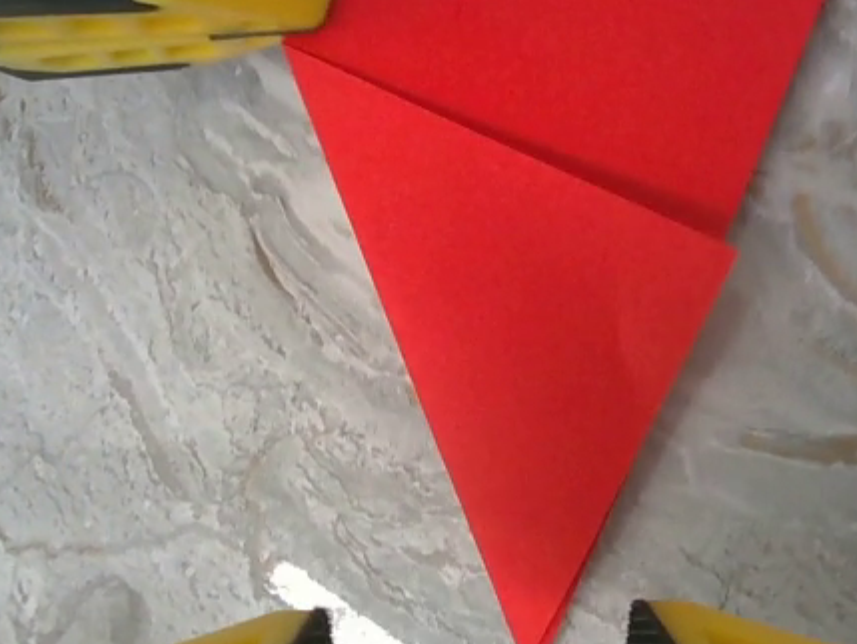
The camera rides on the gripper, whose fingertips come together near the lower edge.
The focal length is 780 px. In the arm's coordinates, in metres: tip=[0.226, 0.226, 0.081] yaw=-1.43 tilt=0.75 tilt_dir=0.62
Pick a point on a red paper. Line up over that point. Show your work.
Red paper: pixel (546, 305)
Where the gripper would land: (620, 587)
Error right in the picture ≈ -0.006 m
Error up in the picture ≈ 0.054 m
Picture right, in the arm's axes = (cos(yaw), sin(yaw)) = (cos(-1.43), sin(-1.43)) = (0.140, -0.990)
Picture up, in the arm's axes = (-sin(yaw), cos(yaw)) = (0.990, 0.140)
Move = error right × picture right + error up × picture up = -0.006 × (0.140, -0.990) + 0.054 × (0.990, 0.140) = (0.053, 0.014) m
Goal = tip + move = (0.226, 0.226) + (0.053, 0.014) = (0.279, 0.240) m
Length of the move = √(0.053² + 0.014²) = 0.055 m
Lined up to begin with (within 0.02 m)? 0.055 ≥ 0.02, so no
